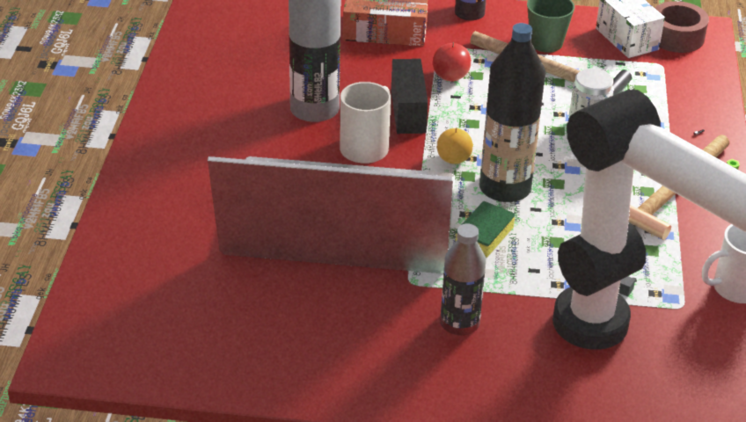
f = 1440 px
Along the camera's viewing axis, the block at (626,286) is 2.2 m out.
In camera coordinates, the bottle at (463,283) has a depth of 2.1 m.
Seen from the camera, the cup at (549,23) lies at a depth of 2.7 m.
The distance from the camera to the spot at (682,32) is 2.7 m.
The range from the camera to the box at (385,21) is 2.7 m.
